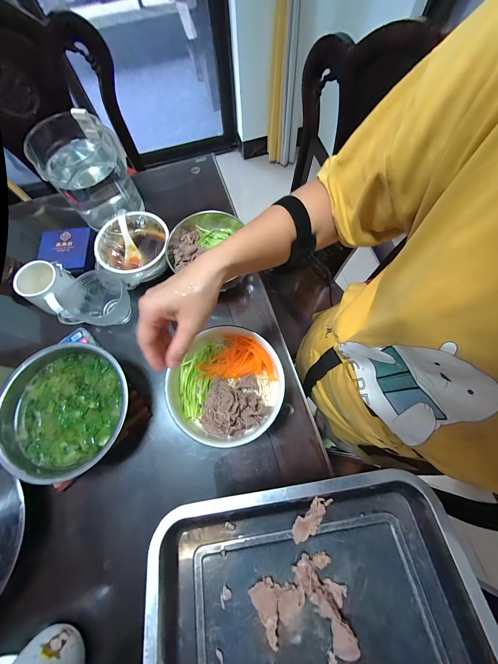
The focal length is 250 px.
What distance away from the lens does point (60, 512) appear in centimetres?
42.5

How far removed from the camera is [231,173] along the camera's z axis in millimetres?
1806

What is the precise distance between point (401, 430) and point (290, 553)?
19.2cm

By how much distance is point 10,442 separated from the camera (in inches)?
17.66

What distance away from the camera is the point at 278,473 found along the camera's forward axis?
0.431 meters

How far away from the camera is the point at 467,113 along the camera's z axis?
0.526 feet

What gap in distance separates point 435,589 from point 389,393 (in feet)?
0.618

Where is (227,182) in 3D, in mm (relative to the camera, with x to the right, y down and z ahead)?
(-152, -1061, 1774)

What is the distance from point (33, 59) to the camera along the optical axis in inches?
26.98

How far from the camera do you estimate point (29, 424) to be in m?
0.424

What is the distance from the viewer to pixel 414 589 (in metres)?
0.230

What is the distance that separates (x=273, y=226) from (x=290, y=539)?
34.1 centimetres

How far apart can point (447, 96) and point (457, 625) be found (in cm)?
42.4

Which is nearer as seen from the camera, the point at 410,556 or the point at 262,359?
the point at 410,556

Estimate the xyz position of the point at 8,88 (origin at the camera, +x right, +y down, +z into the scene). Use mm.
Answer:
(-600, -605, 626)

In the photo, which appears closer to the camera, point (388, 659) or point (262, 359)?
point (388, 659)

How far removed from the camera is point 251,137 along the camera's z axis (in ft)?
5.821

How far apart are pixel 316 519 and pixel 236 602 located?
0.364 ft

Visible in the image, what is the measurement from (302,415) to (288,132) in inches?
78.67

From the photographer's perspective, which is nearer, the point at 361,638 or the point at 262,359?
the point at 361,638

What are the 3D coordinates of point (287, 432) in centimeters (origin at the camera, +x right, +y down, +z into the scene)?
(7.3, 19.2, 46.2)
